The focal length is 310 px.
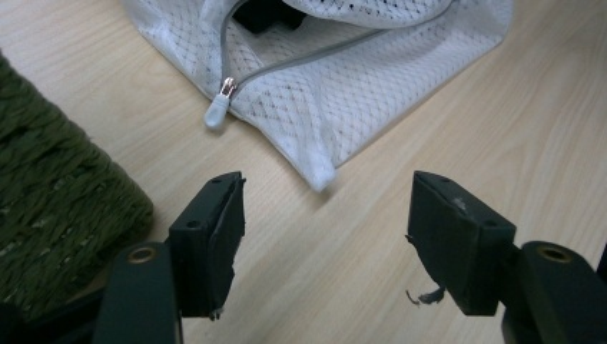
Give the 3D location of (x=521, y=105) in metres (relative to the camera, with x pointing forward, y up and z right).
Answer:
(0.211, 0.046, 0.149)

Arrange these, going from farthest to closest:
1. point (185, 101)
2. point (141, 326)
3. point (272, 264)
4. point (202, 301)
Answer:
point (185, 101)
point (272, 264)
point (202, 301)
point (141, 326)

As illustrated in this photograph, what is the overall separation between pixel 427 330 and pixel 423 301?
12mm

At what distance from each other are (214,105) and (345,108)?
7.7 centimetres

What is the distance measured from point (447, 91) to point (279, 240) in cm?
15.0

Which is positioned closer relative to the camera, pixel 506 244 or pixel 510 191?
pixel 506 244

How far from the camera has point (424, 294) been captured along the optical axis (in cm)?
14.9

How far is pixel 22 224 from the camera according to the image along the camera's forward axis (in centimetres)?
9.3

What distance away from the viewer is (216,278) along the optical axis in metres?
0.073

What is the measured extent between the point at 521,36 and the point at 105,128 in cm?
30.0

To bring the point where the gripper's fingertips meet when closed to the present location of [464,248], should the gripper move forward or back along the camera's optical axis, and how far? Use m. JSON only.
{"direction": "back", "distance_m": 0.041}

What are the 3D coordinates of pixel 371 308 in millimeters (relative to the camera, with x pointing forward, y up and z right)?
(143, -63, 31)

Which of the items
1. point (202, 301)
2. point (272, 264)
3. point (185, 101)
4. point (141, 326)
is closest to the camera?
point (141, 326)

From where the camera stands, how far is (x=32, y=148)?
8.1cm

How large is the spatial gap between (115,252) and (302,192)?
0.091m

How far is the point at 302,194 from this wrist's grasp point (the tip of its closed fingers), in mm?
51

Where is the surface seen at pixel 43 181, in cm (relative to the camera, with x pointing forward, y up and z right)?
(9.0, -0.3, -7.6)

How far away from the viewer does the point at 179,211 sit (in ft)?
0.501

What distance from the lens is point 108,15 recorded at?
7.89 inches

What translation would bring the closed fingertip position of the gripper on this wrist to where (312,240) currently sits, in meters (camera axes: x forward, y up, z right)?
(0.040, -0.026, -0.005)

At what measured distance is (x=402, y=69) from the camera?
0.210m

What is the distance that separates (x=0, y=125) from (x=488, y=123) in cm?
23.0

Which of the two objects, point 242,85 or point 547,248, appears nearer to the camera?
point 547,248

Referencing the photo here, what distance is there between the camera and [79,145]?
0.091 meters

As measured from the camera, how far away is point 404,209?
16.6 centimetres

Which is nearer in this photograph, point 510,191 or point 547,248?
point 547,248

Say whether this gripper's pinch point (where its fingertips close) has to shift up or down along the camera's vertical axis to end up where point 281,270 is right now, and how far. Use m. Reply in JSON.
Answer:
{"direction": "down", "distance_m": 0.038}
